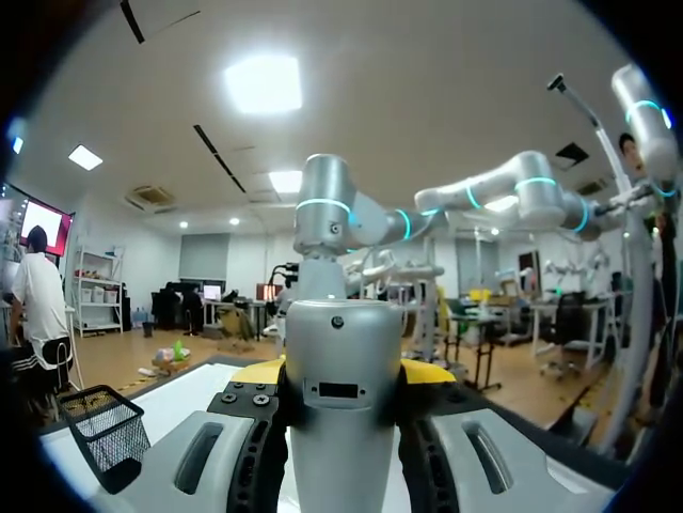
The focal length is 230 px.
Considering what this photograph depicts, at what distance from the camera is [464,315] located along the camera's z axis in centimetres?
203.9

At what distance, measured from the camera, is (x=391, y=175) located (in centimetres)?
303.4

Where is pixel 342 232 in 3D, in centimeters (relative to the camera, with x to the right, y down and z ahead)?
(-0.9, -5.5, 38.2)

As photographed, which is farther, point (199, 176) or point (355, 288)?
point (199, 176)

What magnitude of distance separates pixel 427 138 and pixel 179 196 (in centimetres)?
396.7

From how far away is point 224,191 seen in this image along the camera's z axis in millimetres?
3219

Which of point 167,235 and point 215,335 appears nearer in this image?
point 215,335

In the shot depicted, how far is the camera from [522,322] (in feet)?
10.777

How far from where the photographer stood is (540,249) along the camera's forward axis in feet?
12.323

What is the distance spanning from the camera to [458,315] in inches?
83.40

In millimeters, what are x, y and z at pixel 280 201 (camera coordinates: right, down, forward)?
(-1205, -1134, 3829)

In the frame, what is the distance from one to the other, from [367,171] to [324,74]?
1.704m

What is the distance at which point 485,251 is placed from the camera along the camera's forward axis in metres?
4.349

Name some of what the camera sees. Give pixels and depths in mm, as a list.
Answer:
- probe [342, 426]: 68 mm

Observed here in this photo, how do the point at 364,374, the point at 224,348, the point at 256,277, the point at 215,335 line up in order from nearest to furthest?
the point at 364,374 → the point at 224,348 → the point at 215,335 → the point at 256,277

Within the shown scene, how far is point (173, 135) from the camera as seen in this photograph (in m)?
1.640

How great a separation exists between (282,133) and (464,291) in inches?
172.67

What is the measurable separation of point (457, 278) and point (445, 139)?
309.7cm
